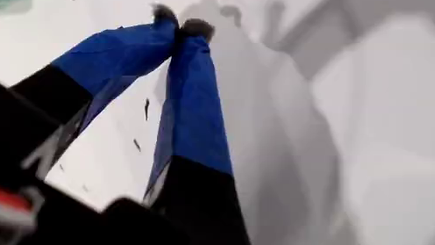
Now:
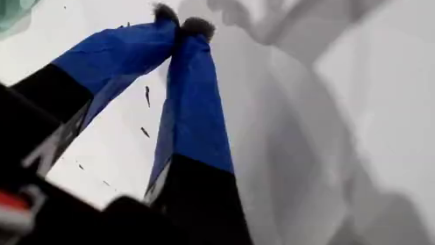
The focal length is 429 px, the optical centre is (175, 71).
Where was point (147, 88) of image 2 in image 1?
[147, 100]
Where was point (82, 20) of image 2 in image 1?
[89, 15]
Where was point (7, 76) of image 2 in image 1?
out of view
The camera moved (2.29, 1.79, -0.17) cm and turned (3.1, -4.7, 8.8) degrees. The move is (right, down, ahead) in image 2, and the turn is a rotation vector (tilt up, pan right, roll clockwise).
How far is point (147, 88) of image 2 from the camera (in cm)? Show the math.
Match in image 1: (147, 100)
Lens distortion: small
With the camera's turn undone = (147, 100) rotated by (-3.1, 4.7, -8.8) degrees = (189, 125)
Disparity in x = 189 - 147 = 42 px
Pixels from centre = 189 - 175 = 14 px
Depth = (focal length * move right - pixels from centre * move ahead) / disparity = (429 * 2.29 - 14 * (-0.17)) / 42 = (982.41 - (-2.38)) / 42 = 984.79 / 42 = 23.4 cm
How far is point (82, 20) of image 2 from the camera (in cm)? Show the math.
Match in image 1: (89, 15)
Lens distortion: small
With the camera's turn undone = (89, 15) rotated by (-3.1, 4.7, -8.8) degrees = (120, 50)
Disparity in x = 120 - 82 = 38 px
Pixels from centre = 120 - 175 = -55 px
Depth = (focal length * move right - pixels from centre * move ahead) / disparity = (429 * 2.29 - (-55) * (-0.17)) / 38 = (982.41 - 9.35) / 38 = 973.06 / 38 = 25.6 cm
